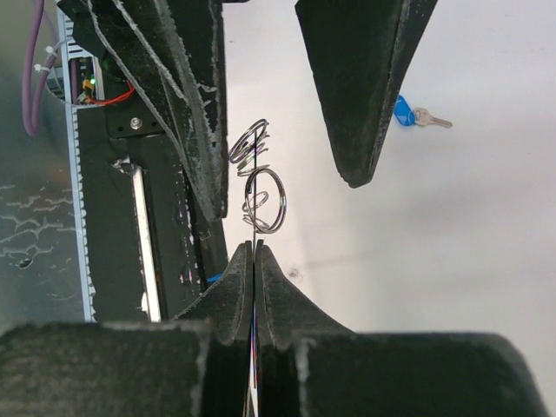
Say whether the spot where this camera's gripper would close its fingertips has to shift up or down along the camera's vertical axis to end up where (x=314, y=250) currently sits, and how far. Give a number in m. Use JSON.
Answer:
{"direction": "down", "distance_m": 0.032}

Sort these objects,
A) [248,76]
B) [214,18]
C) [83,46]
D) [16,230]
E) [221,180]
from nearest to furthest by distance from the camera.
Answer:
[214,18] → [221,180] → [83,46] → [16,230] → [248,76]

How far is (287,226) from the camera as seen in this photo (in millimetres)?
446

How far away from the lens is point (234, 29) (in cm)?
49.4

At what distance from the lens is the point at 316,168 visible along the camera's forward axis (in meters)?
0.466

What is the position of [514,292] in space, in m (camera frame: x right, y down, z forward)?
(0.283, 0.101, 0.461)

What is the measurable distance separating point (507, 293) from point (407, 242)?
0.134 metres

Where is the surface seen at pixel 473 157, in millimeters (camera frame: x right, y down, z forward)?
(251, -65, 494)

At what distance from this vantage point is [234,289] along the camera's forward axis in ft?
0.312

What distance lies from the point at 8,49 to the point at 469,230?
2.025ft

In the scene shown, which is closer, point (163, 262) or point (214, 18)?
point (214, 18)

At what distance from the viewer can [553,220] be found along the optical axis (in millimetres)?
488

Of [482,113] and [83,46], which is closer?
[83,46]

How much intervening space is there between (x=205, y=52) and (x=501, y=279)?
487 mm

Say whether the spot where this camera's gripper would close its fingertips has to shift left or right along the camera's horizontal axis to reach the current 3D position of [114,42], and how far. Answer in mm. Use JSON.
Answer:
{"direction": "left", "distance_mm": 43}

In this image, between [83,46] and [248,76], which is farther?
[248,76]

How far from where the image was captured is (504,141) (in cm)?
50.5

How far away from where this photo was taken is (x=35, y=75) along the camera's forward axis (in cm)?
44.4

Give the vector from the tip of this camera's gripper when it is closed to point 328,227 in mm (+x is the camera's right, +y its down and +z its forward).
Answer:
(70, 5, 303)

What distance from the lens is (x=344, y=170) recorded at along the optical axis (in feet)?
0.478

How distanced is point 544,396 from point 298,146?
0.404m

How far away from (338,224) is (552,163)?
30.2 cm

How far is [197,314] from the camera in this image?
0.263ft

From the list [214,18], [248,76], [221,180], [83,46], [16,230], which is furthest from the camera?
[248,76]

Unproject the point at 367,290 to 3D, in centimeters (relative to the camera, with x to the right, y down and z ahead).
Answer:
(10.4, 9.5, 44.1)

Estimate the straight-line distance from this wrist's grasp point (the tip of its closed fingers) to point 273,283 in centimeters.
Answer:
4.9

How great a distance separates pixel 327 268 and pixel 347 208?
7.6cm
